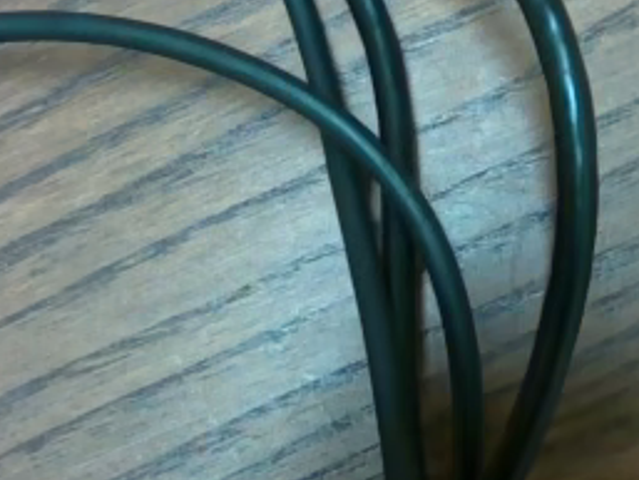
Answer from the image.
**Determine whether the point at (396, 23) is positioned at a distance of less than 0.07 m from the camera. Return a boolean.**
False

**What's the straight distance from the point at (396, 23) over to the point at (207, 404)?**
~0.059 m.

**If you measured from the camera, would the point at (53, 309) or the point at (575, 73) be closer?**
The point at (575, 73).

